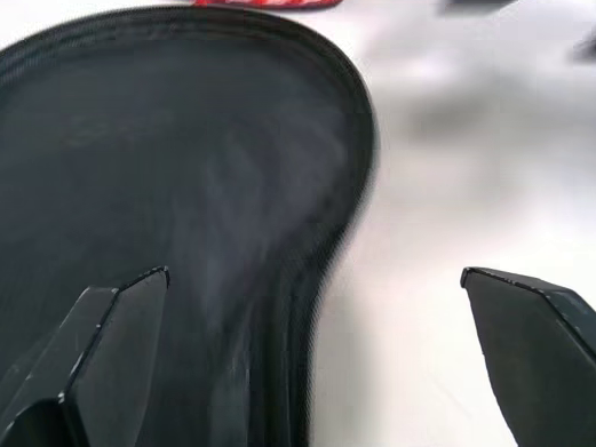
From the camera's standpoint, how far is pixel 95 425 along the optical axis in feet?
0.205

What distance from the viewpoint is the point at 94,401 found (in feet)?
0.206

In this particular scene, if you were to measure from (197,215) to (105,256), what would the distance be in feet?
0.122

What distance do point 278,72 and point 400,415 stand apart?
0.565 ft

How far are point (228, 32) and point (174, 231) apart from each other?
13.5 cm

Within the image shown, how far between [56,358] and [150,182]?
131 millimetres

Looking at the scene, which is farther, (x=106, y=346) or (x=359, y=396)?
(x=359, y=396)

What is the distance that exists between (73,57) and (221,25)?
0.078 meters

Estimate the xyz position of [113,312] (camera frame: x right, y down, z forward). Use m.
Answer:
(-0.030, 0.015, 0.072)

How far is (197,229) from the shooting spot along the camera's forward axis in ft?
0.560

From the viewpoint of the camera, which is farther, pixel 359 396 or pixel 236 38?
pixel 236 38

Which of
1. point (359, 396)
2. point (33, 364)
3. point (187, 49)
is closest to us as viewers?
point (33, 364)

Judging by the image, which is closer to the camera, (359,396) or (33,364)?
(33,364)

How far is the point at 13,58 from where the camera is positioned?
213 mm

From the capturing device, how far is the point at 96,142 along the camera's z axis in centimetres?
19.9

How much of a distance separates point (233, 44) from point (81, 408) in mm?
223

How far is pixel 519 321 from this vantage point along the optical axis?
82 mm

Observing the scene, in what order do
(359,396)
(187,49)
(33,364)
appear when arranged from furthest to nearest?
(187,49) → (359,396) → (33,364)

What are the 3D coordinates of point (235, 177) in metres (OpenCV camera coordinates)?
(-0.026, -0.019, 0.190)

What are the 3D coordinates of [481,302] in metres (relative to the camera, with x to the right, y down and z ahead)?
(0.039, 0.017, 0.098)

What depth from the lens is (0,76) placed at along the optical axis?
209 mm

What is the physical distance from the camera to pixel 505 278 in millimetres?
91

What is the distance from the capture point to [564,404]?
0.071 m
